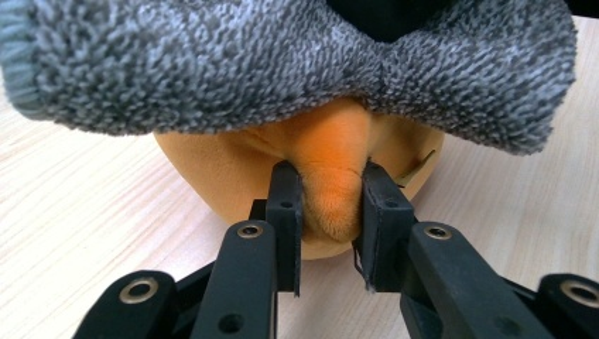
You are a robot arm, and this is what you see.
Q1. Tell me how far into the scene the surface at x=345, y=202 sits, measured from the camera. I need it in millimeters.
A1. 85 millimeters

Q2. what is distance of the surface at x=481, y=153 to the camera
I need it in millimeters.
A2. 196 millimeters

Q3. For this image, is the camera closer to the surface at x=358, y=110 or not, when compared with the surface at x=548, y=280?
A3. No

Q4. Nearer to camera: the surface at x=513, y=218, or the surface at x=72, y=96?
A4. The surface at x=72, y=96

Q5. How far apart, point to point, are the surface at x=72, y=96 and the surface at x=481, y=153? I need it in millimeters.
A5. 211 millimeters

